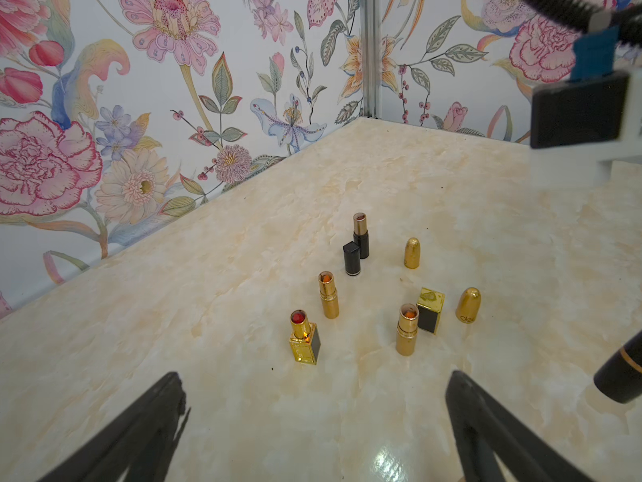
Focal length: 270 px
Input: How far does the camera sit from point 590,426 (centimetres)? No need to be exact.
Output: 22 cm
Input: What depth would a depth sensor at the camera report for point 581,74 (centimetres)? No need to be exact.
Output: 11 cm
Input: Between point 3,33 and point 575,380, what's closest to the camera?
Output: point 575,380
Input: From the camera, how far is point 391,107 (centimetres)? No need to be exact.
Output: 81 cm
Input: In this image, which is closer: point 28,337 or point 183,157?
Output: point 28,337
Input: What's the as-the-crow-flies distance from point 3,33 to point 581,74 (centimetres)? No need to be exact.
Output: 58 cm
